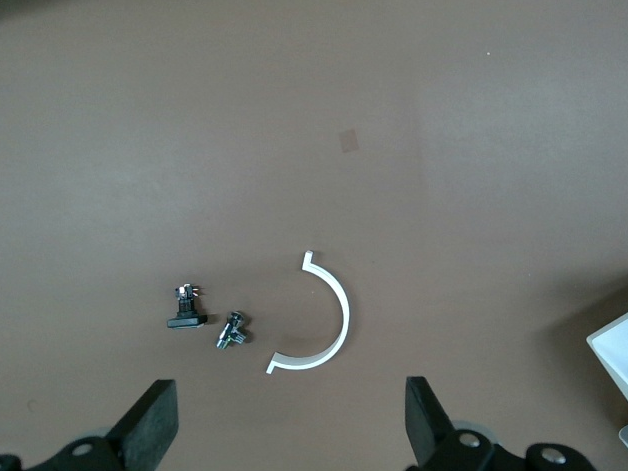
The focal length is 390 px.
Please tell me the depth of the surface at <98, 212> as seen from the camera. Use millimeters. 609 millimeters
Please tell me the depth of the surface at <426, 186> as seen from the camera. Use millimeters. 540 millimeters
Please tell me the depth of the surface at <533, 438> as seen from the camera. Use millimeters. 561 millimeters
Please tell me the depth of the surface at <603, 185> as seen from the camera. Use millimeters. 509 millimeters
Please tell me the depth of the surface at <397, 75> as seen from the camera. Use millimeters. 528 millimeters
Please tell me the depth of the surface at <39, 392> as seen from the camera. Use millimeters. 664 millimeters
